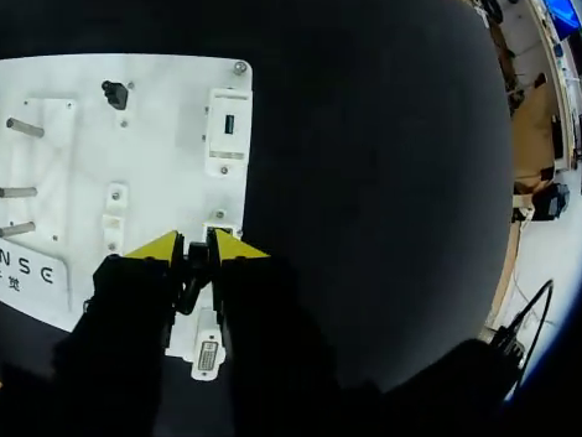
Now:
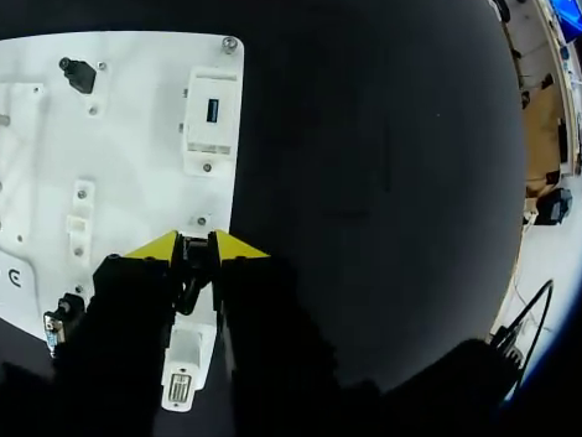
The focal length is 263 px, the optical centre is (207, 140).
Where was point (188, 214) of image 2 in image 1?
[209, 210]
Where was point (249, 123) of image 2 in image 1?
[257, 133]
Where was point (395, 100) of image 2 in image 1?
[382, 110]
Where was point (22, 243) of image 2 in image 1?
[57, 242]
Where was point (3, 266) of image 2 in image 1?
[35, 265]
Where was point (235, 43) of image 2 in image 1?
[245, 67]
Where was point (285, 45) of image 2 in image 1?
[286, 65]
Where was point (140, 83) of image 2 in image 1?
[165, 101]
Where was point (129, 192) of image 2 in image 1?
[158, 193]
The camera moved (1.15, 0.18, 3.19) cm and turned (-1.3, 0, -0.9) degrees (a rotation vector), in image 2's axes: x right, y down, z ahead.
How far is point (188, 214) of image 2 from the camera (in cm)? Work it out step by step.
Same point in image 1: (209, 210)
Lens distortion: small
Corrected for the turn = (209, 210) rotated by (1.3, 0, 0.9) degrees = (208, 204)
Shift in x = 208 - 188 = 20 px
Pixels from centre = 208 - 207 = 1 px
Depth = (focal length × move right - pixels from centre × move ahead) / shift = (263 × 1.15 - 1 × 3.19) / 20 = (302.45 - 3.19) / 20 = 299.26 / 20 = 15.0 cm
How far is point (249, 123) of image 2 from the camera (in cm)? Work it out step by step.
Same point in image 1: (257, 133)
Lens distortion: small
Corrected for the turn = (257, 133) rotated by (1.3, 0, 0.9) degrees = (257, 128)
Shift in x = 257 - 249 = 8 px, too small to triangulate
Estimated depth ≈ 15.9 cm
